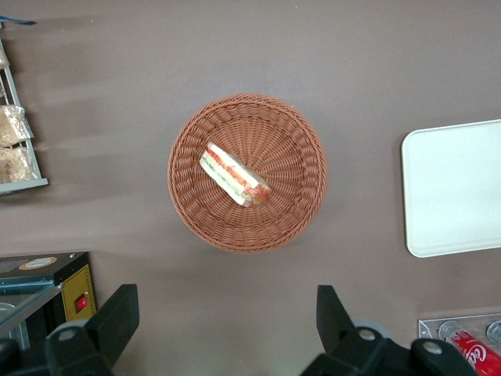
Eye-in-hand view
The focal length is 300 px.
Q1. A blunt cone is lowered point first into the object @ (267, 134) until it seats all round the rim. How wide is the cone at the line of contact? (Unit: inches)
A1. 11 inches

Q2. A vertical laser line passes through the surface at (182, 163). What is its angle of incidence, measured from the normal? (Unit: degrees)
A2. 56 deg

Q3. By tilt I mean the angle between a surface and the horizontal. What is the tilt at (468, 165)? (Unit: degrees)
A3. 0 deg

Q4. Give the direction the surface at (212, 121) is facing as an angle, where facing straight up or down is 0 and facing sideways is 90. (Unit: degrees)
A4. 57 deg

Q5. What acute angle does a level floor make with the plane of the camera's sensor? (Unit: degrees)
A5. 8 deg

